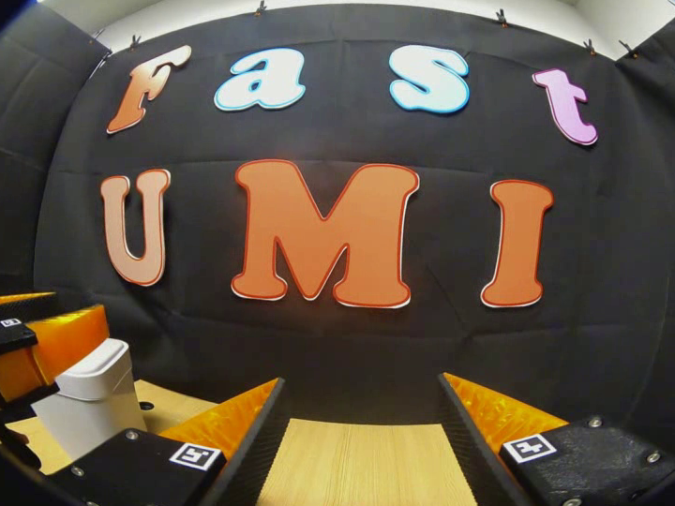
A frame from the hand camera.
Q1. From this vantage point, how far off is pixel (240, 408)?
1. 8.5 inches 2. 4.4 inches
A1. 2.

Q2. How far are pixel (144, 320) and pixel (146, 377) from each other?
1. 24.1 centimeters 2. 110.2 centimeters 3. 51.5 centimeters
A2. 1.

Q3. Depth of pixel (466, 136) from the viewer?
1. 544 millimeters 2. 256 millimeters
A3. 1.

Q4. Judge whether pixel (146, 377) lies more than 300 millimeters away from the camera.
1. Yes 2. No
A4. 1.

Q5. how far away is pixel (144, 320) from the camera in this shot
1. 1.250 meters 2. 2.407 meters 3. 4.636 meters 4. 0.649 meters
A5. 4.

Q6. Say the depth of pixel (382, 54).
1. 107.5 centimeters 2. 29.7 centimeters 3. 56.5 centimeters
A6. 3.

